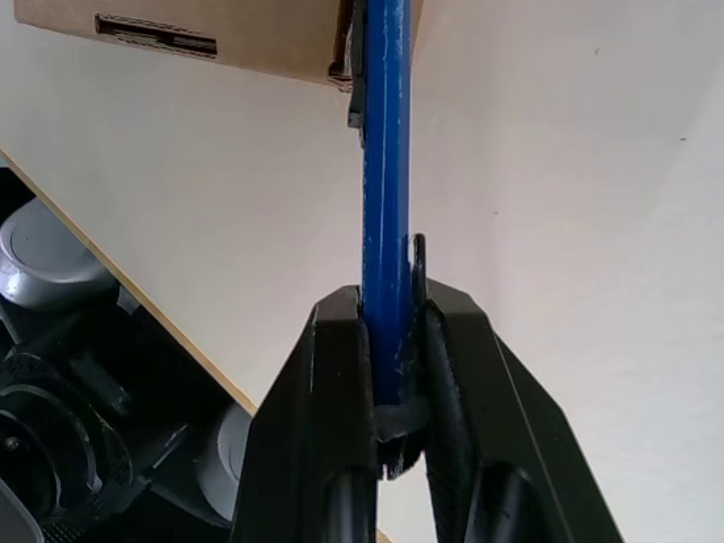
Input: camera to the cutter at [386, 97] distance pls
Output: 7.9 centimetres.
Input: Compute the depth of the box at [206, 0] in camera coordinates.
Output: 11.0 centimetres.
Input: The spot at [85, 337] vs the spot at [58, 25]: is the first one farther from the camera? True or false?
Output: True.
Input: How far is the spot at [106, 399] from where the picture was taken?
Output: 31.4 centimetres.
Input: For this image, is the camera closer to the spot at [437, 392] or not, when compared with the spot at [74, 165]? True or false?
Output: True.
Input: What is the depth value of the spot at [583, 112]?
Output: 14.8 centimetres.
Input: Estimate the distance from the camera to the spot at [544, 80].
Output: 14.9 centimetres.
